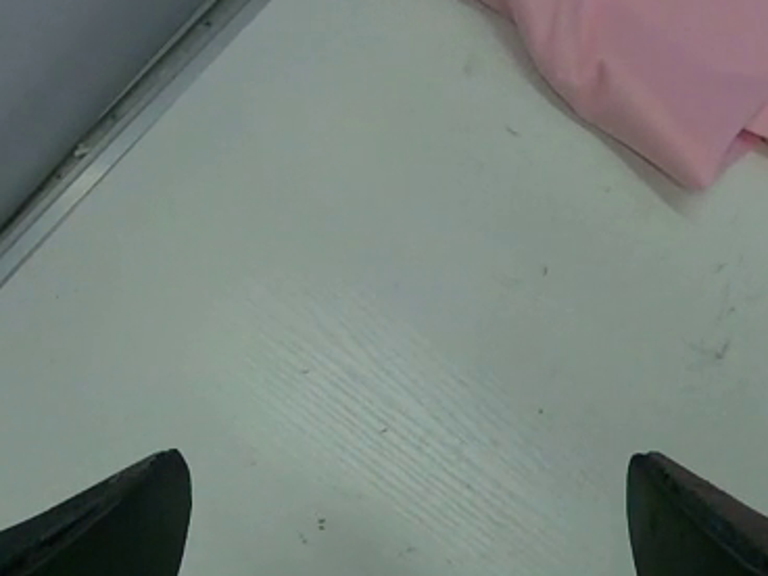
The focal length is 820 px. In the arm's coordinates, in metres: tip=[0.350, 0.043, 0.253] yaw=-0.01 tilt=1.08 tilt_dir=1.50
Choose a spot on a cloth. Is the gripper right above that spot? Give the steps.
Cloth: at (700, 5)
Where the gripper would land: (372, 506)
Offset right in the picture ≈ 0.153 m
Offset up in the picture ≈ 0.245 m
Picture right, in the arm's axes = (cos(yaw), sin(yaw)) = (cos(-0.01), sin(-0.01)) = (1.000, -0.010)
Picture up, in the arm's axes = (-sin(yaw), cos(yaw)) = (0.010, 1.000)
Move = offset right * picture right + offset up * picture up = 0.153 * (1.000, -0.010) + 0.245 * (0.010, 1.000) = (0.155, 0.243) m
New position = tip + move = (0.350, 0.043) + (0.155, 0.243) = (0.505, 0.286) m
Length of the move = sqrt(0.155^2 + 0.243^2) = 0.288 m
Lined up (within 0.02 m)? 0.288 >= 0.02, so no
